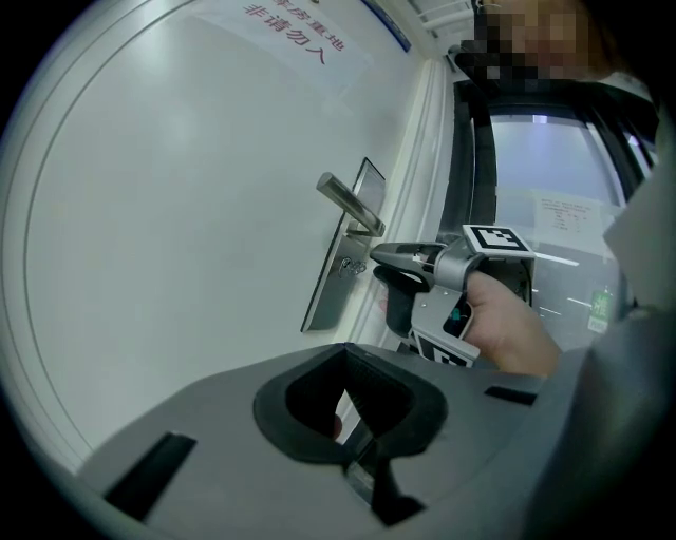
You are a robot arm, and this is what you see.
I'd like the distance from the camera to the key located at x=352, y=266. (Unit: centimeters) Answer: 28.0
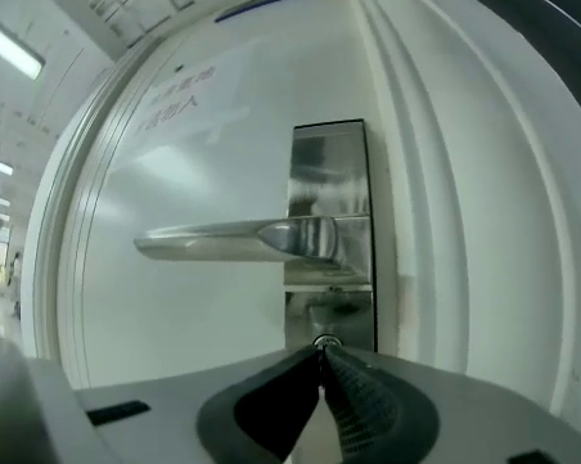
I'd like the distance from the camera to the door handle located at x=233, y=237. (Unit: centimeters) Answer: 9.6
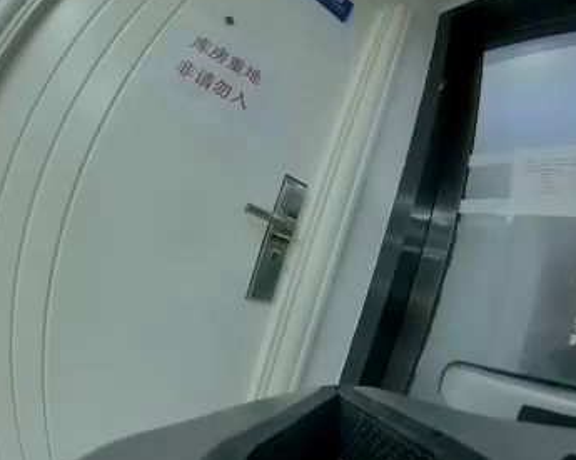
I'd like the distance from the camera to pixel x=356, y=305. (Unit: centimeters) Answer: 74.1
